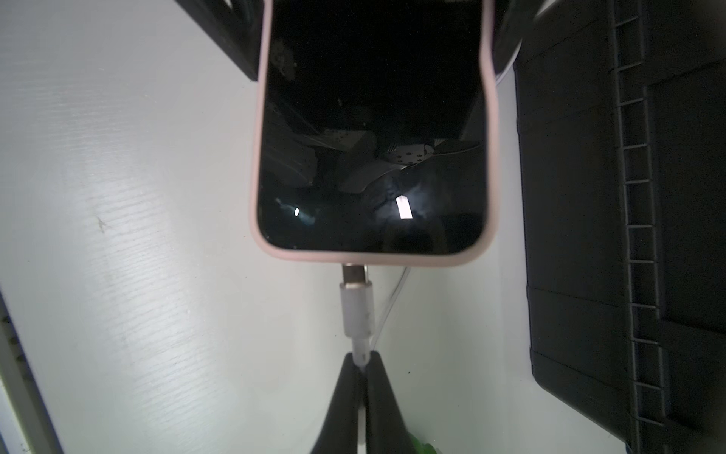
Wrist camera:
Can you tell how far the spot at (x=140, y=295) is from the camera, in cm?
Its depth is about 16.9 cm.
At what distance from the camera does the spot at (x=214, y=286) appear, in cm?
The camera is 18.6 cm from the spot at (x=214, y=286).
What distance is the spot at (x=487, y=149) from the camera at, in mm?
It's 71 mm away.
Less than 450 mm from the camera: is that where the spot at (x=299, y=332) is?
yep
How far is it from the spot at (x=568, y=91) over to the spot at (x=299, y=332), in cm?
About 32.9 cm.
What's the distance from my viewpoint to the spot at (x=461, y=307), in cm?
27.4 cm or so.
